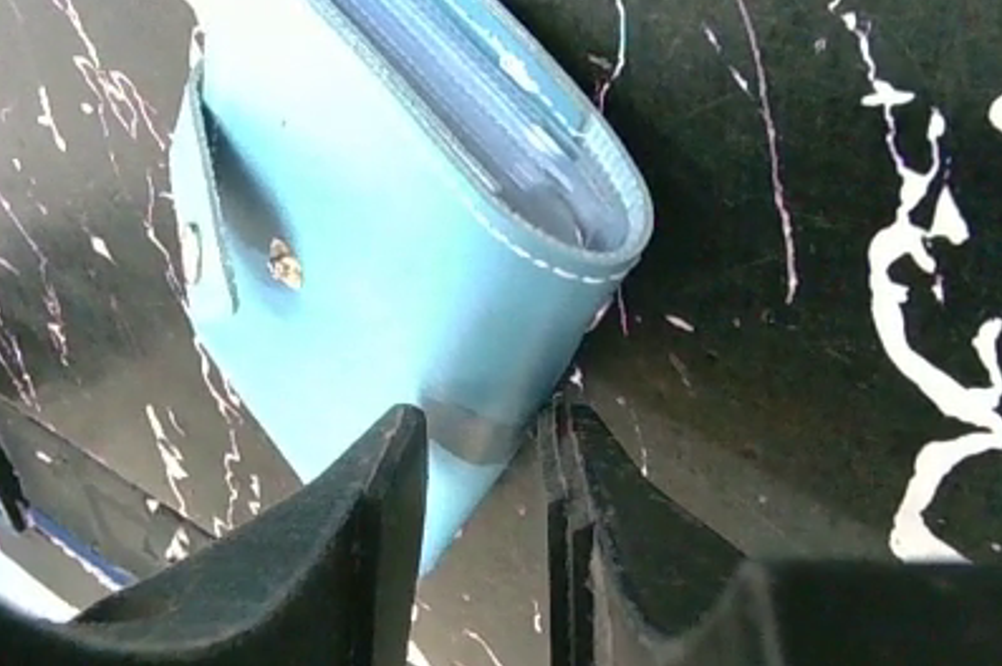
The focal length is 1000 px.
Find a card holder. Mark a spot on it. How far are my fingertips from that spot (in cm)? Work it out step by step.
Where the fingertips would meet: at (480, 419), depth ≈ 14.9 cm
Card holder: at (412, 208), depth ≈ 13.1 cm
Forward = object depth − fingertip depth = 13.1 − 14.9 = -1.8 cm
Right of the fingertips ≈ -0.8 cm
Down from the fingertips ≈ -3.0 cm
Straight-line distance = √(forward² + right² + down²) = √((-1.8)² + (-0.8)² + (-3.0)²) = 3.6 cm
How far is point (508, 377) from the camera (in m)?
0.141
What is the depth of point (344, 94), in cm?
13.4
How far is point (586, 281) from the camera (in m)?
0.126
